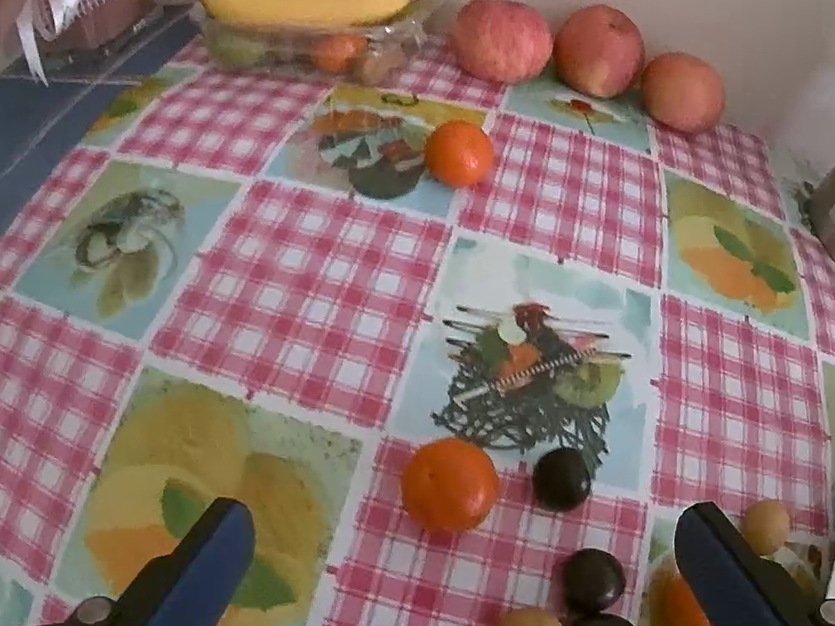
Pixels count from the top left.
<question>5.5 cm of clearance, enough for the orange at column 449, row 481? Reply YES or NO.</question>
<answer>YES.</answer>
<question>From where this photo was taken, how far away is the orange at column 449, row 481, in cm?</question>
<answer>17.9</answer>
